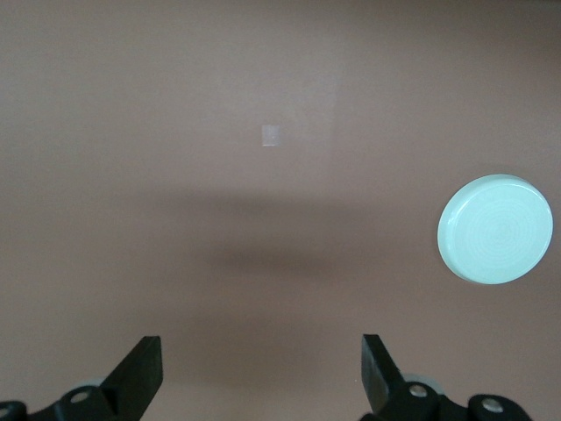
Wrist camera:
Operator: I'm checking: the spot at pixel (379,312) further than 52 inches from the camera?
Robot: no
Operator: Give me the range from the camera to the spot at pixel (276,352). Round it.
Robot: approx. 23 inches
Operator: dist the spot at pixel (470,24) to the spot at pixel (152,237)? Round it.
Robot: approx. 22 inches
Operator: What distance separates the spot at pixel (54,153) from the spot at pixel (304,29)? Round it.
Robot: approx. 16 inches
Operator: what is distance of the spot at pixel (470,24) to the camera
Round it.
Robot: approx. 19 inches
